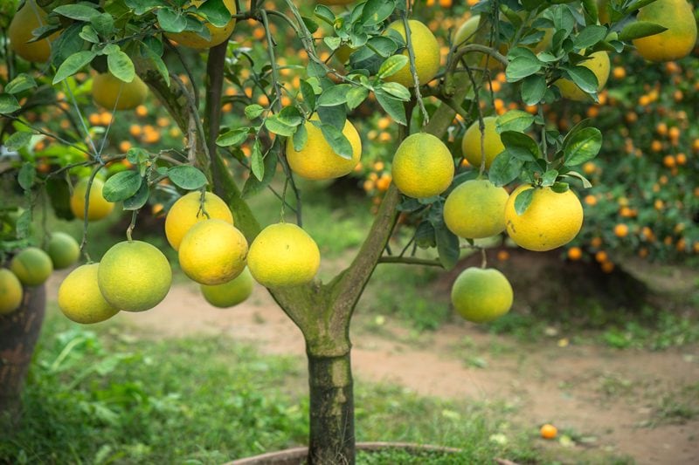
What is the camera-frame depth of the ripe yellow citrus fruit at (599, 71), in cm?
147.8
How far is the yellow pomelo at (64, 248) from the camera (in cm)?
260.7
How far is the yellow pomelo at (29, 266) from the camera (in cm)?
243.4
